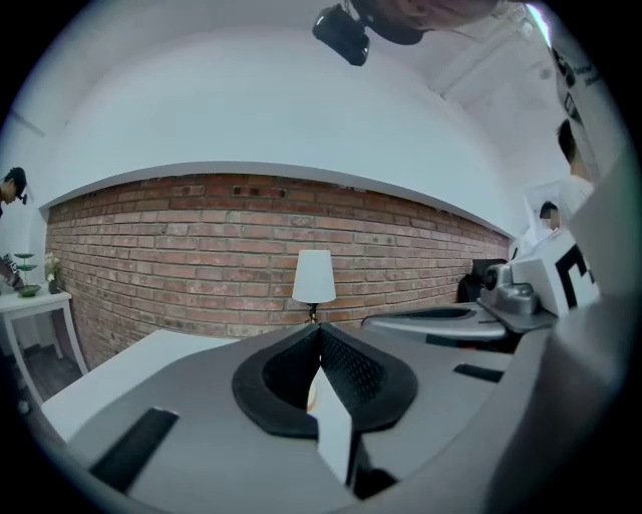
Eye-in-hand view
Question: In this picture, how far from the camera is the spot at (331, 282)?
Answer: The camera is 0.510 m from the spot at (331, 282).

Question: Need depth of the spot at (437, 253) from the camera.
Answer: Around 0.819 m.

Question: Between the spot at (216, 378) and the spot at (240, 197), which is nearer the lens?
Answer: The spot at (216, 378) sits closer.

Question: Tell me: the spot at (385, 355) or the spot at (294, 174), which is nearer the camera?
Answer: Pretty sure it's the spot at (385, 355).

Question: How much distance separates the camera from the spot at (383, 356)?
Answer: About 0.062 m.

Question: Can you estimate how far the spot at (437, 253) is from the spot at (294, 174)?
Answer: Around 0.937 m.

